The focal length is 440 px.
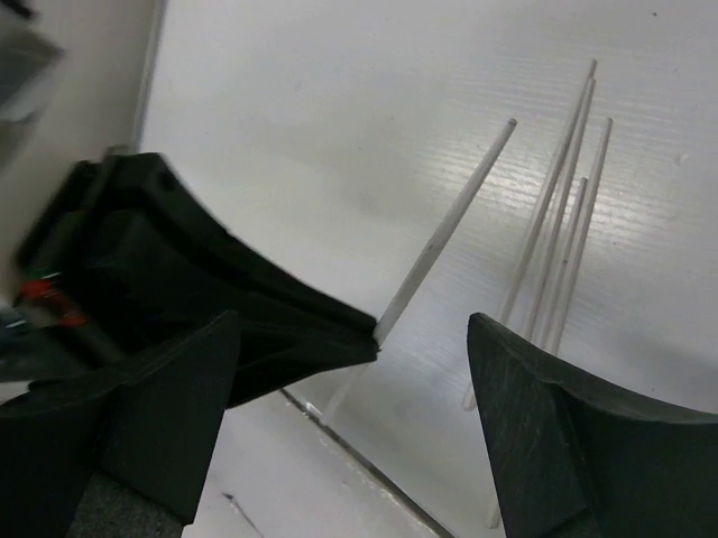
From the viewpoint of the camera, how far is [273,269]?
180 mm

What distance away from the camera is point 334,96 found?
381mm

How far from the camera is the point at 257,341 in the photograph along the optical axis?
174 millimetres

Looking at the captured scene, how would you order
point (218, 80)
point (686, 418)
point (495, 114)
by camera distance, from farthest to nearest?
point (218, 80) → point (495, 114) → point (686, 418)

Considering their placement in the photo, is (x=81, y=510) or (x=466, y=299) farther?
(x=466, y=299)

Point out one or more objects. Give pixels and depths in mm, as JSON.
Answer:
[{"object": "held chopstick", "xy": [449, 230], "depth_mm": 308}]

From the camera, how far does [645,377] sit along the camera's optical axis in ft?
0.782

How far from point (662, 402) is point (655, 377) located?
193mm

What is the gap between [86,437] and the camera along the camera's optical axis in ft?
0.227

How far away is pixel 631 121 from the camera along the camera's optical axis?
24.3cm

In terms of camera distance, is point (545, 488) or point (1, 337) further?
point (1, 337)

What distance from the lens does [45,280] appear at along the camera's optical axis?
116mm

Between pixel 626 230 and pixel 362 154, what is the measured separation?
0.666ft

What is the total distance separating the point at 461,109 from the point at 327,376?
0.797ft

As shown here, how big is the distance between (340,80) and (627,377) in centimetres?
31.0

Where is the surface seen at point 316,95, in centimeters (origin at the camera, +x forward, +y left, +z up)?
(39.5, 4.7, 15.3)

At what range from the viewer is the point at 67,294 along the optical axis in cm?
12.2

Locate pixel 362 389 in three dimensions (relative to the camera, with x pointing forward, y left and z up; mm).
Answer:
(361, 5, -102)
